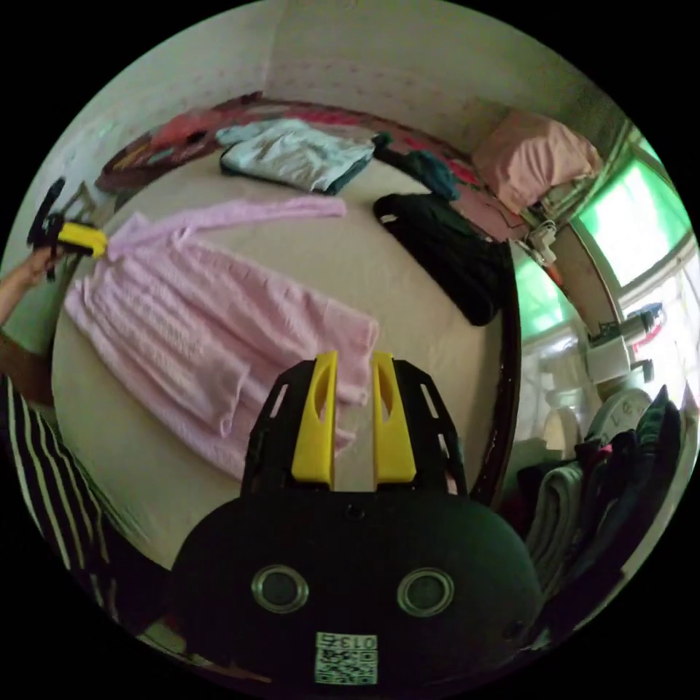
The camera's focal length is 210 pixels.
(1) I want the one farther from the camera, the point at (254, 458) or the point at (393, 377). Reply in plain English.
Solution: I'd go with the point at (393, 377).
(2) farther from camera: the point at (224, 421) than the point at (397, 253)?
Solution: nope
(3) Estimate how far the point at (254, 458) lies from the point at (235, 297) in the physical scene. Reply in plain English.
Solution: It's about 8.2 inches.
